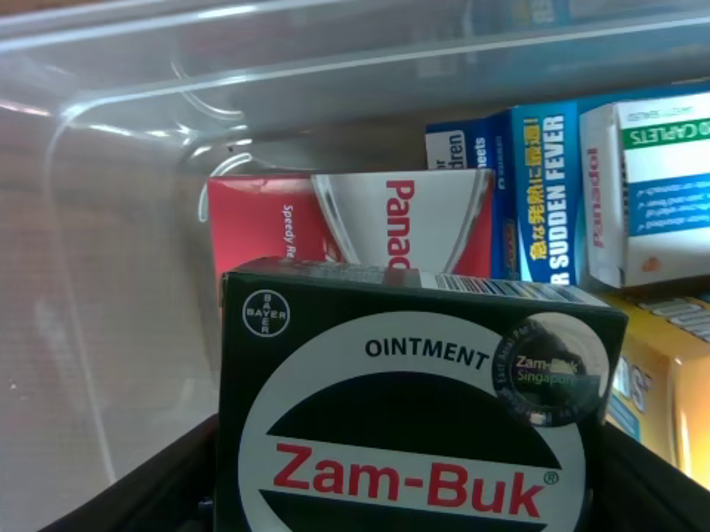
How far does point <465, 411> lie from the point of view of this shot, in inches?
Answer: Point <465, 411> sits about 2.9 in away.
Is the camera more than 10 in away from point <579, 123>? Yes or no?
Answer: No
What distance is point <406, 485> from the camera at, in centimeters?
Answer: Somewhere near 7.6 cm.
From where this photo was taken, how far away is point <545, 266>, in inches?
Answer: About 5.8 in from the camera.
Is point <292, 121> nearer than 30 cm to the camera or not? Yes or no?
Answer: Yes
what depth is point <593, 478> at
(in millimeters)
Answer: Close to 75 mm.
